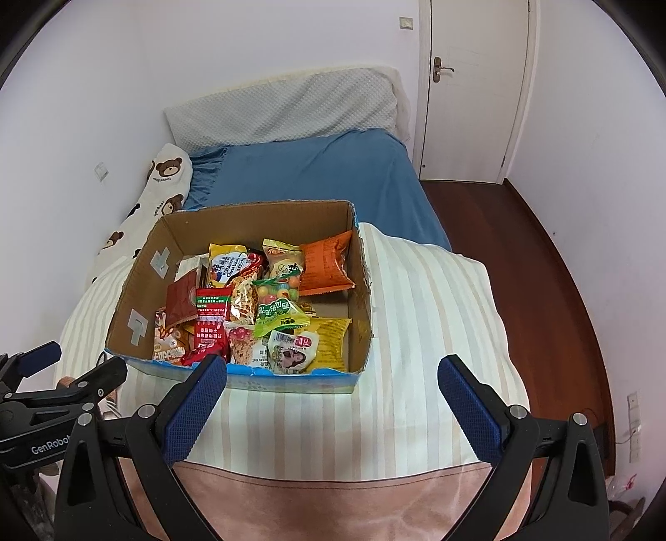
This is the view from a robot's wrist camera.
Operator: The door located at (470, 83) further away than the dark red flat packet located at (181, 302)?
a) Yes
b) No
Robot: a
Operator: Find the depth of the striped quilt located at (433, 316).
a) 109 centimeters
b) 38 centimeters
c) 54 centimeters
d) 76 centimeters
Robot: b
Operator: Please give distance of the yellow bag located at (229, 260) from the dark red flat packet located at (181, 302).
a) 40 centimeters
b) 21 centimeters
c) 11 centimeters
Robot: c
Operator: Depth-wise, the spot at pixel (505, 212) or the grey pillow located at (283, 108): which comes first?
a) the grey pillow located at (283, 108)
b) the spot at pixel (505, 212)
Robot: a
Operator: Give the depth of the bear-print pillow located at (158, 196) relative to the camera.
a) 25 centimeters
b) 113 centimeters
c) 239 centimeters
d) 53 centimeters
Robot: b
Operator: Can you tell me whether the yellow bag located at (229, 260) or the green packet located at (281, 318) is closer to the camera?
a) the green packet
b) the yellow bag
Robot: a
